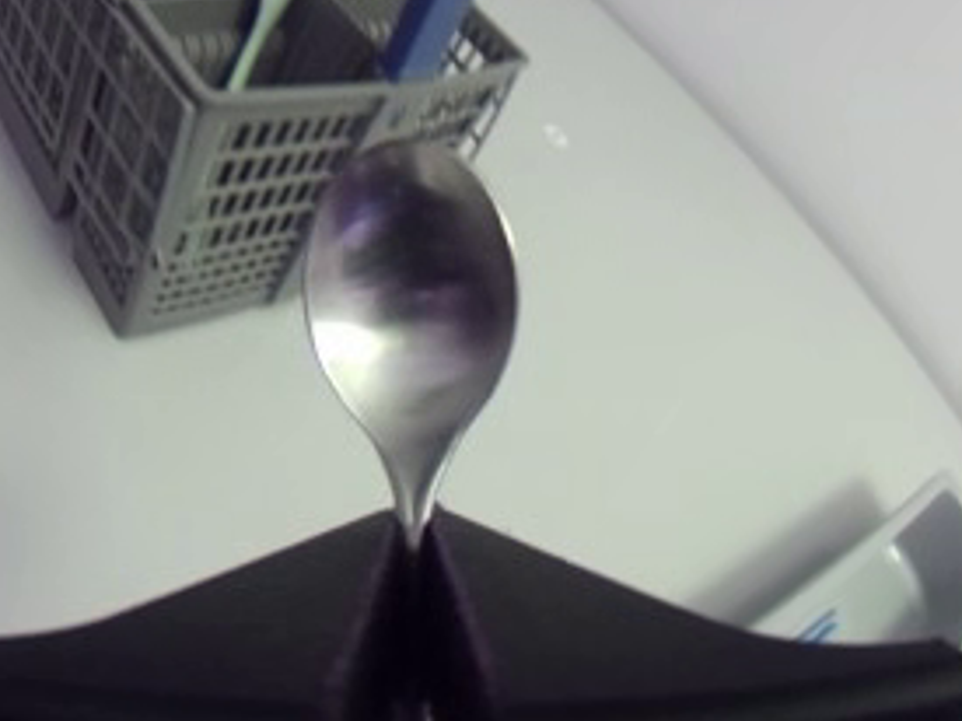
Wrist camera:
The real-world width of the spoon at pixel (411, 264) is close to 2.4cm.
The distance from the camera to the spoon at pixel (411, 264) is 10.0cm.
